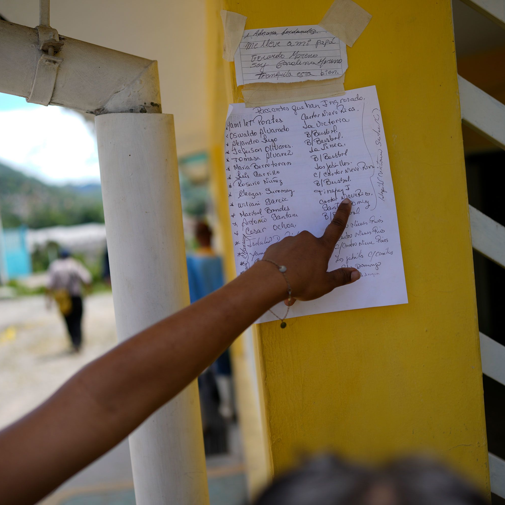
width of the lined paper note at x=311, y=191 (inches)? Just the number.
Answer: 8.6
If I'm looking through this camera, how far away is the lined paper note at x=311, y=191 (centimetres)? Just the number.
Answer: 74.8
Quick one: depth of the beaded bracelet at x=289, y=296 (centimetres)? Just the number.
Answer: 67.7
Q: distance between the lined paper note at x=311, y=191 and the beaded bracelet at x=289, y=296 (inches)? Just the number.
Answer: 5.8
